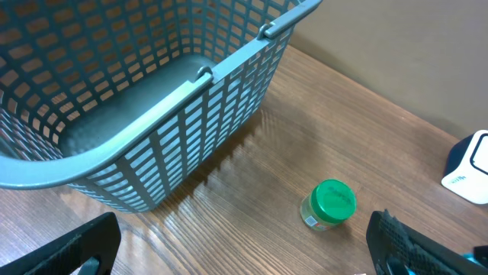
is the jar at pixel column 328, row 207 thinner than 10 centimetres across
Yes or no?
=> Yes
